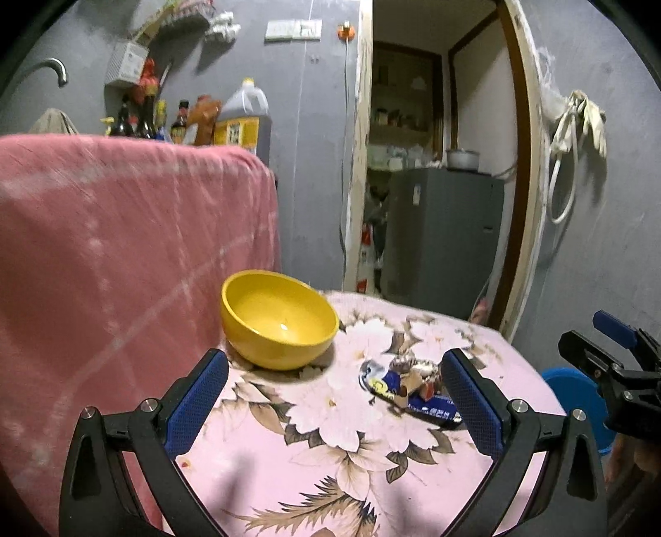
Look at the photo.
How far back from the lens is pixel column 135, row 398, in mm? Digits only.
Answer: 130
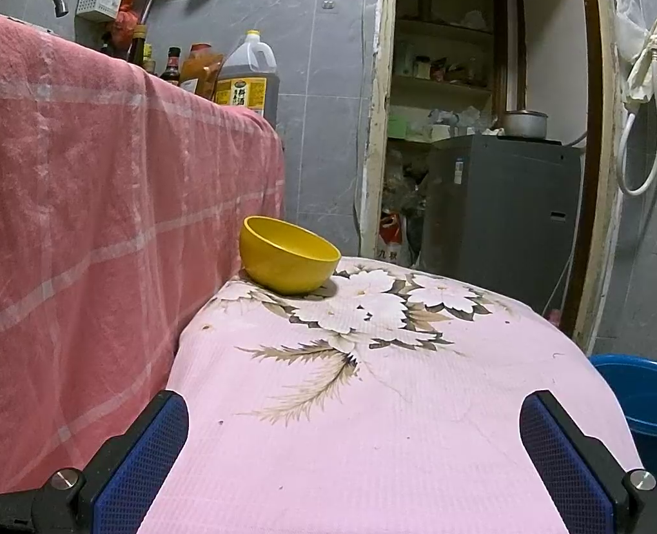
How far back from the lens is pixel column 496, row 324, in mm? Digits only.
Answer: 479
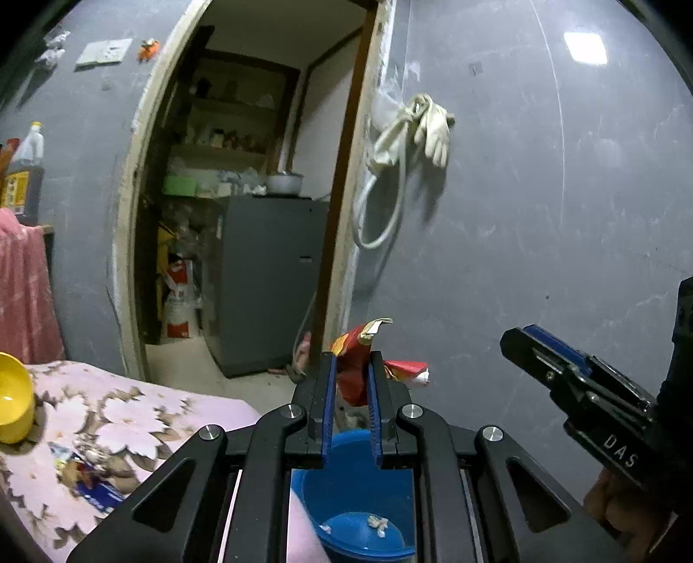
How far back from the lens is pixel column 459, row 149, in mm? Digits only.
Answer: 650
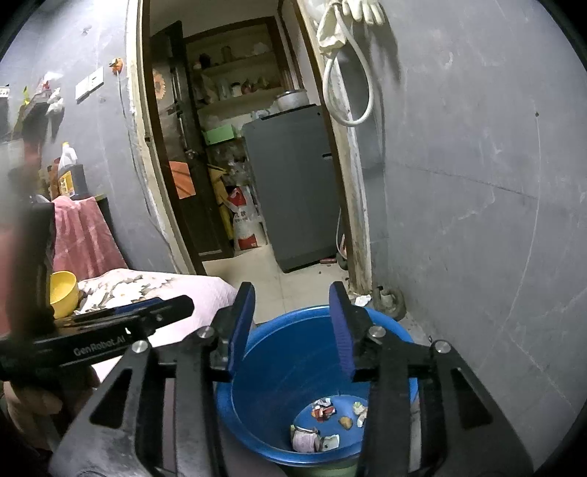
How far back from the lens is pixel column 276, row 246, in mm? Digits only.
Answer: 1220
